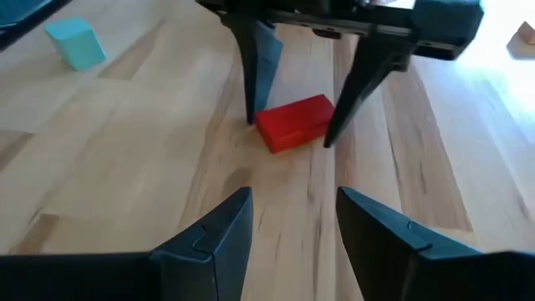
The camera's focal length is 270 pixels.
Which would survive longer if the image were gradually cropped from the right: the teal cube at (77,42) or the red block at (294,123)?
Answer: the teal cube
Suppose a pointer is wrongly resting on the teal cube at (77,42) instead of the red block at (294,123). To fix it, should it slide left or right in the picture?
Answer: right
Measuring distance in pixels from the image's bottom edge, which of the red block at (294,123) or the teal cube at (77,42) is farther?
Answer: the teal cube
